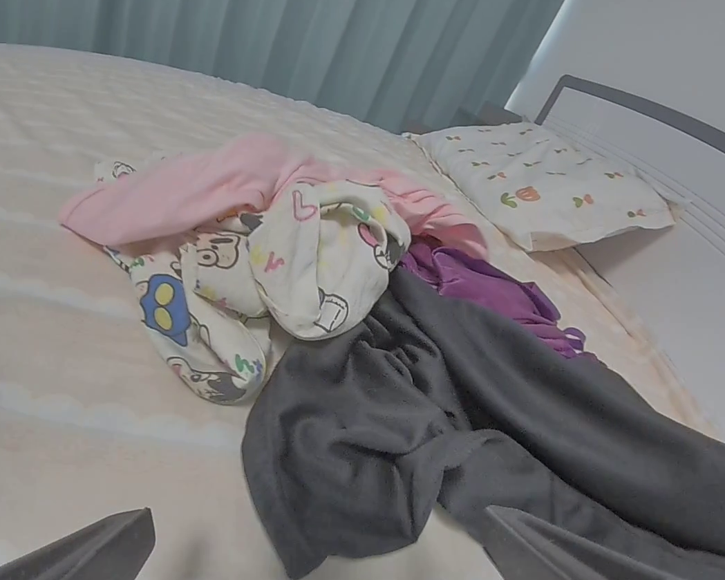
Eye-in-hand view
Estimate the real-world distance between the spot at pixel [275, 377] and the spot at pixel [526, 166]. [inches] 32.4 inches.
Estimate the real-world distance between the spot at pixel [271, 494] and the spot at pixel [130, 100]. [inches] 27.0 inches.
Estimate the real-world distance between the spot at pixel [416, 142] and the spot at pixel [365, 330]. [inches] 40.8 inches.
